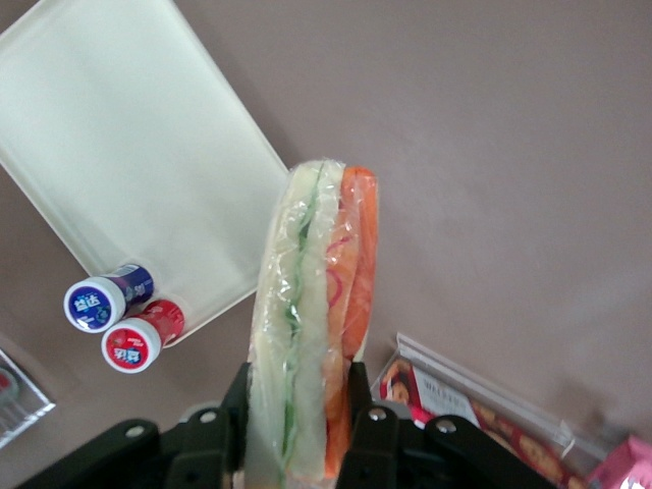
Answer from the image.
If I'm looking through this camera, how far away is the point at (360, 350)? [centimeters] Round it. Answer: 15
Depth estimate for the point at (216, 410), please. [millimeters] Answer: 112
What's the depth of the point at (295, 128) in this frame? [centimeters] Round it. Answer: 43
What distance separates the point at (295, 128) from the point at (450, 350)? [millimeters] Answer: 314
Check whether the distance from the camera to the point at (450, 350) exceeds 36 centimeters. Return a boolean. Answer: true
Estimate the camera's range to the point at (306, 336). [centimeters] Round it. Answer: 14
